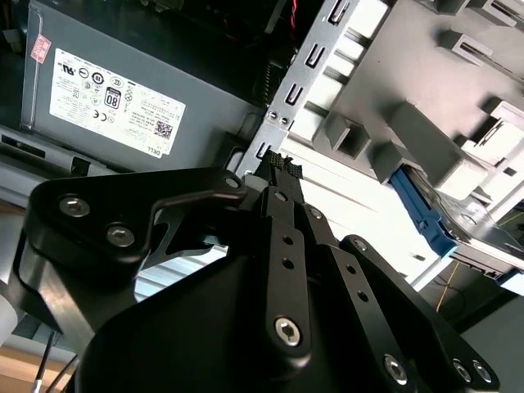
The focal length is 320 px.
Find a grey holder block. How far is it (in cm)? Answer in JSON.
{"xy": [461, 44], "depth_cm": 29.3}
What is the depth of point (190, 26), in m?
0.283
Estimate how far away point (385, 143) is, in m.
0.366
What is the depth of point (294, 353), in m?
0.060
